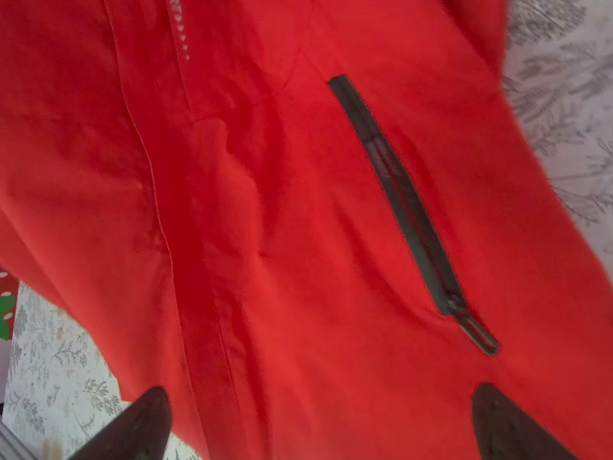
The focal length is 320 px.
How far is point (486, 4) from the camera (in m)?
0.182
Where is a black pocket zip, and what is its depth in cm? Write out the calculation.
Position in the image: (411, 214)
Edge pixels: (335, 77), (480, 348)
Size in the image = √((480 - 335)² + (348 - 77)²) = 307 px
Actual size ≈ 17.4 cm
Depth = focal length · actual size / size in the image = 320 · 17.4 / 307 = 18.1 cm
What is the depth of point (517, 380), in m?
0.174
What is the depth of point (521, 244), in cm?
17.0
